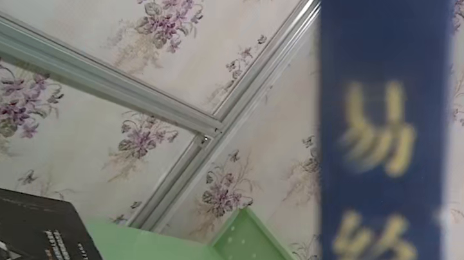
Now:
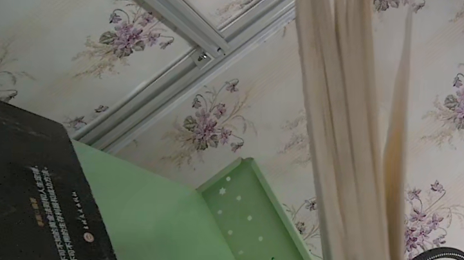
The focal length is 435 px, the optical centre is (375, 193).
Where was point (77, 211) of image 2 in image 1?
[82, 255]
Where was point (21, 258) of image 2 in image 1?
out of view
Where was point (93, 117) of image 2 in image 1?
[131, 213]
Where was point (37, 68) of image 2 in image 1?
[77, 183]
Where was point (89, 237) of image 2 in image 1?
out of view
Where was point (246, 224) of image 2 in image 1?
out of view
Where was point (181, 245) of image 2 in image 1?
out of view
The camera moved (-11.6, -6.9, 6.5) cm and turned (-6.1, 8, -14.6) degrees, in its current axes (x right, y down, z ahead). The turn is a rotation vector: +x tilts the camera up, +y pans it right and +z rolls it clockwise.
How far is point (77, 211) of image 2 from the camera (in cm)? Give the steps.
Same point in image 1: (82, 255)
Lens distortion: small
With the camera's turn undone = (82, 255) rotated by (6.1, -8, 14.6) degrees = (-17, 121)
Shift in x = -17 − 77 = -94 px
Pixels from centre = -17 − 375 = -392 px
Depth = (focal length × move right − pixels from centre × move ahead) / shift = (435 × (-11.6) − (-392) × 6.5) / (-94) = (-5046 − (-2548)) / (-94) = -2498 / (-94) = 26.6 cm
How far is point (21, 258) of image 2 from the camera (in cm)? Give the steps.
Same point in image 1: out of view, so can't triangulate
Depth ≈ 21.9 cm
